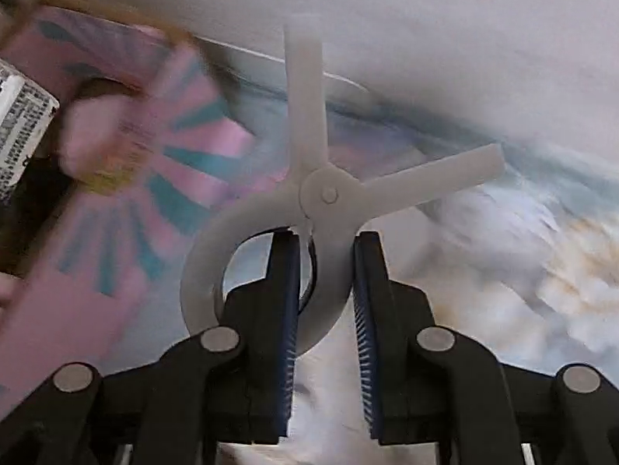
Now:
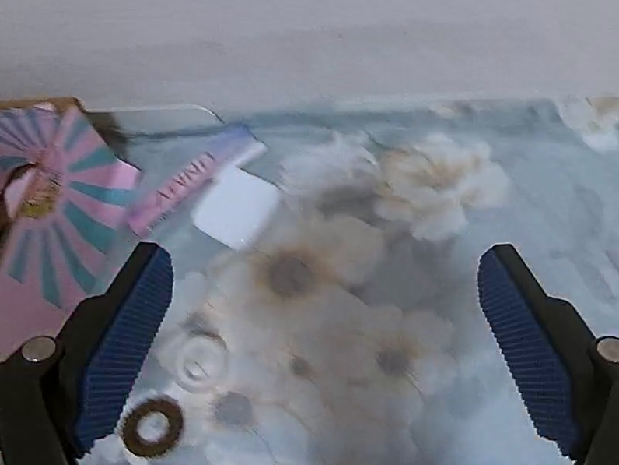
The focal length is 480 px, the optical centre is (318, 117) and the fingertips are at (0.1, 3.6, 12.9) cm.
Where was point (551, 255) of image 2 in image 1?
out of view
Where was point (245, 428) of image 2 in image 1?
out of view
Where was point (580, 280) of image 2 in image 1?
out of view
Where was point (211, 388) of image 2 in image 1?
[286, 453]
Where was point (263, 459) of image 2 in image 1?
out of view
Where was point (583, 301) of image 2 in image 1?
out of view
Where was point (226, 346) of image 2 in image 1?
[318, 409]
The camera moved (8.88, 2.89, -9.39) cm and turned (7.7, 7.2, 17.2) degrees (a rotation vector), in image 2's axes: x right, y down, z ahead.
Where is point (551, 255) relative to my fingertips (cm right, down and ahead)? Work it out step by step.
Match in image 1: out of view, so can't triangulate
Depth by eye ≈ 29.5 cm
Right of the camera ≈ 16.2 cm
Down from the camera ≈ 9.5 cm
From the fingertips = (right, down, depth) − fingertips = (16.2, 9.5, 29.5) − (0.1, 3.6, 12.9) = (16.1, 5.9, 16.6) cm
Would closing now pinch that exact spot? no
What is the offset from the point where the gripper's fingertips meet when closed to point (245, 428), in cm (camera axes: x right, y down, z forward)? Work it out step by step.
Match in image 1: out of view, so can't triangulate
Depth by eye ≈ 27.1 cm
Right of the camera ≈ -4.9 cm
Down from the camera ≈ 20.9 cm
From the fingertips = (right, down, depth) − fingertips = (-4.9, 20.9, 27.1) − (0.1, 3.6, 12.9) = (-5.0, 17.3, 14.2) cm
Would closing now pinch that exact spot? no
